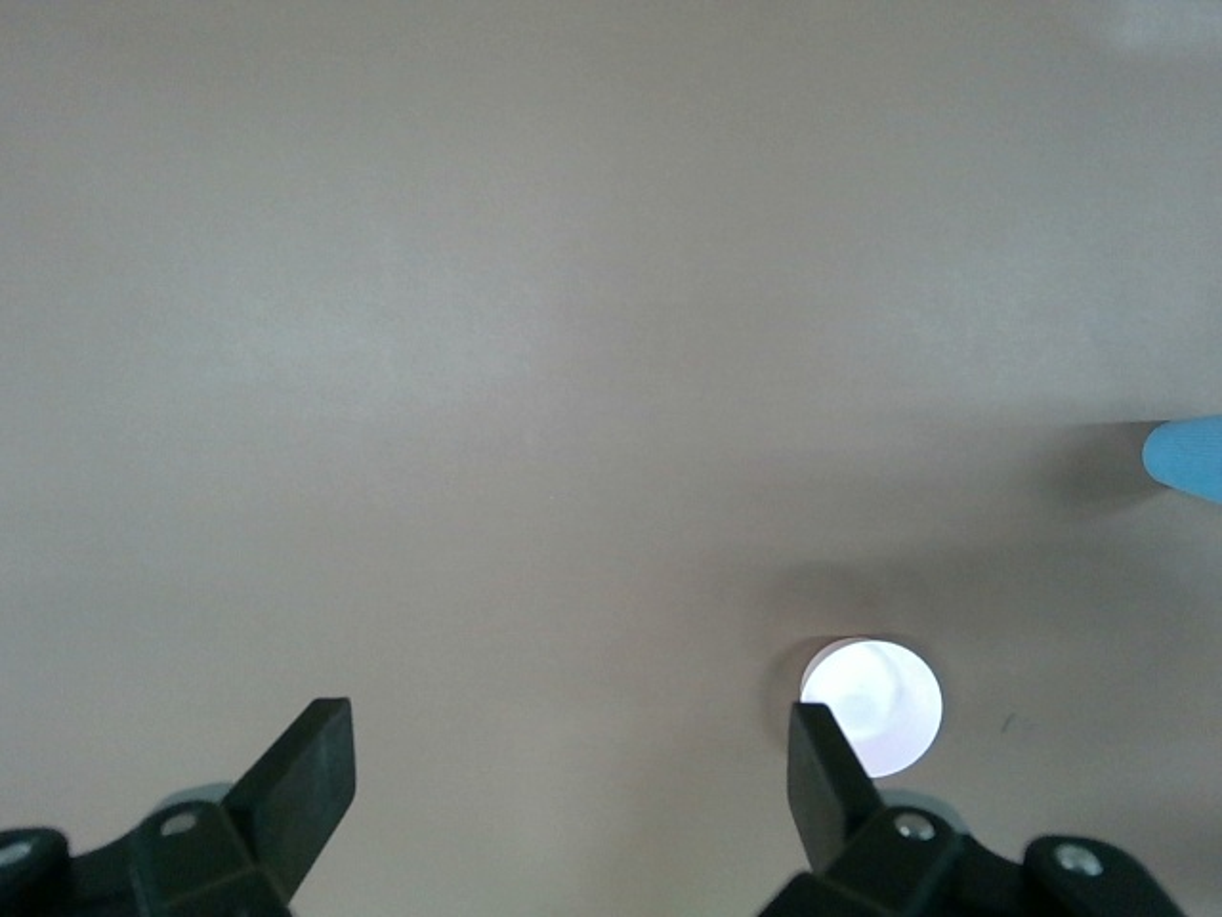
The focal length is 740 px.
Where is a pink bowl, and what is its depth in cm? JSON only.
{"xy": [871, 705], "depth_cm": 66.1}
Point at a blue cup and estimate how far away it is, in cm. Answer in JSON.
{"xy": [1190, 457], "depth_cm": 56.6}
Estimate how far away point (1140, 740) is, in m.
0.66
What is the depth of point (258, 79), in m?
0.61
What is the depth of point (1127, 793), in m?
0.66
